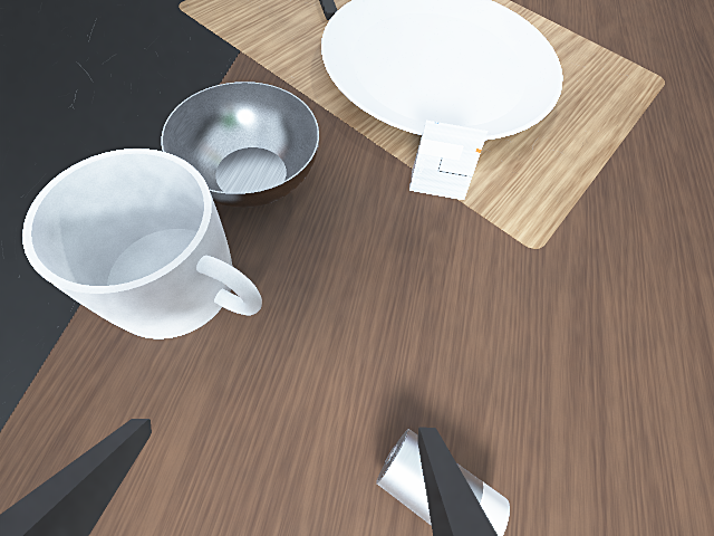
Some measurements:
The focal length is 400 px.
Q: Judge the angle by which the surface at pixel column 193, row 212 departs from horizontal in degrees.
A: 87 degrees
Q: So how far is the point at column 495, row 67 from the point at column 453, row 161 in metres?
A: 0.17 m
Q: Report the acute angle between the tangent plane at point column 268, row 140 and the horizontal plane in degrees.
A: 39 degrees
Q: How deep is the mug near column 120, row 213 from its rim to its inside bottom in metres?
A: 0.07 m
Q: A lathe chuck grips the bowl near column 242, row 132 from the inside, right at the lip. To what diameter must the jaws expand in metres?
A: 0.11 m
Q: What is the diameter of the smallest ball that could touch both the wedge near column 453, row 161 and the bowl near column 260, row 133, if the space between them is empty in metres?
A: 0.08 m
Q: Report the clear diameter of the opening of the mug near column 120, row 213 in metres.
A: 0.08 m
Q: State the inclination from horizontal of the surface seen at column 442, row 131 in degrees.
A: 68 degrees
